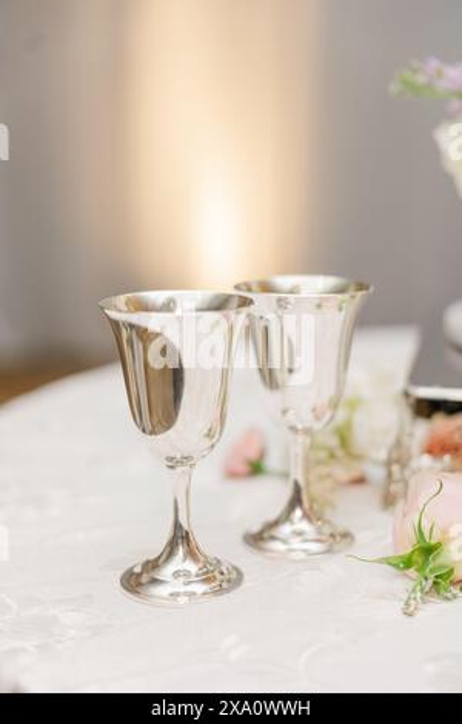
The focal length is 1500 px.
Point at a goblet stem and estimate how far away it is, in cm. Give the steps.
Location: (180, 558)
Edges: (176, 603), (190, 464)
Apparent size = √((190 − 176)² + (603 − 464)²) = 140 px
True size ≈ 7.4 cm
Distance = focal length × true size / apparent size = 1500 × 7.4 / 140 = 79.3 cm
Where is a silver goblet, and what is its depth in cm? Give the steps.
Location: (177, 418)
Edges: (174, 291), (180, 603)
Apparent size = √((180 − 174)² + (603 − 291)²) = 312 px
True size ≈ 16.1 cm
Distance = focal length × true size / apparent size = 1500 × 16.1 / 312 = 77.4 cm
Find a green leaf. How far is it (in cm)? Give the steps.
Location: (421, 518)
Edges: (419, 543), (439, 481)
Apparent size = √((439 − 419)² + (543 − 481)²) = 65 px
True size ≈ 3.3 cm
Distance = focal length × true size / apparent size = 1500 × 3.3 / 65 = 76.2 cm
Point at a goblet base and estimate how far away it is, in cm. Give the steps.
Location: (179, 583)
Edges: (122, 586), (242, 578)
Apparent size = √((242 − 122)² + (586 − 578)²) = 120 px
True size ≈ 6.4 cm
Distance = focal length × true size / apparent size = 1500 × 6.4 / 120 = 80.0 cm
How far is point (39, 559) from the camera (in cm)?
84.0
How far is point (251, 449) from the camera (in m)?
1.001
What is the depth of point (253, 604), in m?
0.773
